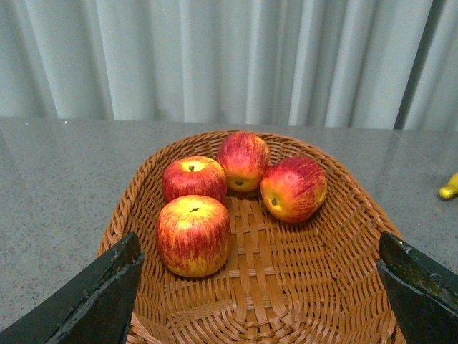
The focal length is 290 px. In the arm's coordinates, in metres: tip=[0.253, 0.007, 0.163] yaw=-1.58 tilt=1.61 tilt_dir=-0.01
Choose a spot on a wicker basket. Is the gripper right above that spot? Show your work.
Wicker basket: at (336, 286)
Where the gripper would land: below the image
Offset right in the image ≈ 0.091 m
Offset up in the image ≈ 0.098 m
Image right, in the arm's axes = (cos(yaw), sin(yaw)) = (cos(-1.58), sin(-1.58)) = (-0.009, -1.000)
Image up, in the arm's axes = (-sin(yaw), cos(yaw)) = (1.000, -0.009)
Move = offset right · image right + offset up · image up = 0.091 · (-0.009, -1.000) + 0.098 · (1.000, -0.009) = (0.097, -0.092) m
Target = tip + move = (0.253, 0.007) + (0.097, -0.092) = (0.350, -0.085) m
Distance to move = √(0.097² + (-0.092)²) = 0.134 m
Lined up (within 0.02 m)? 0.134 ≥ 0.02, so no
